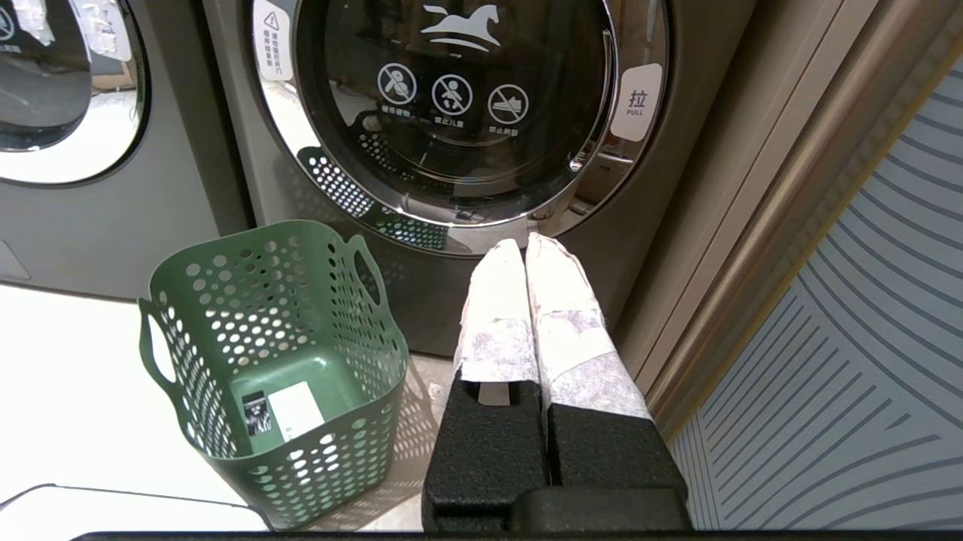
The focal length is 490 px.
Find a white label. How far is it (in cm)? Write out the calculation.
Location: (297, 409)
Edges: (276, 418), (315, 402)
Size in the image = sqrt((315 - 276)^2 + (418 - 402)^2) = 42 px
Real size: about 7.2 cm
Distance from the camera = focal length * real size / size in the image = 490 * 7.2 / 42 = 84.0 cm
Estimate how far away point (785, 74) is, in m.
0.557
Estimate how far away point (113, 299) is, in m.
1.037
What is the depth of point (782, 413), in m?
0.330
